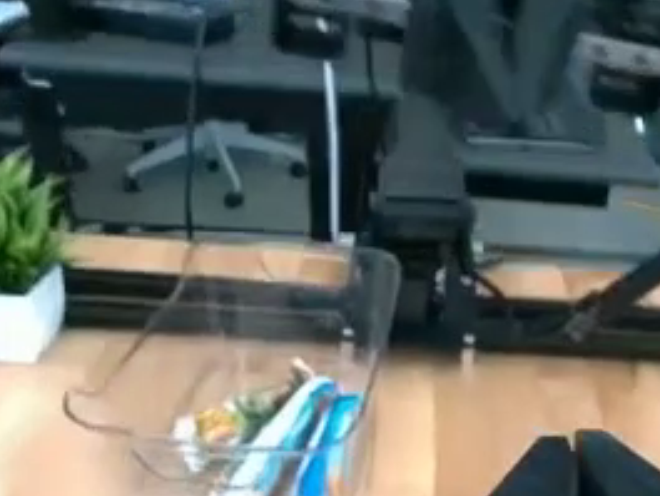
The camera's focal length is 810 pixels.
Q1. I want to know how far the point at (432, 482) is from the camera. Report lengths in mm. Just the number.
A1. 573

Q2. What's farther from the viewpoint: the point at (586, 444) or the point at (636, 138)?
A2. point at (636, 138)

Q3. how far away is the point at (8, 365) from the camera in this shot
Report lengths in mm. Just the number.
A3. 705

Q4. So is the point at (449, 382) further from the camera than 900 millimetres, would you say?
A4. No

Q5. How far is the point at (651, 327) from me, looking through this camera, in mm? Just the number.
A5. 743

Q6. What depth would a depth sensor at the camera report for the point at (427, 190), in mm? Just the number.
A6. 661

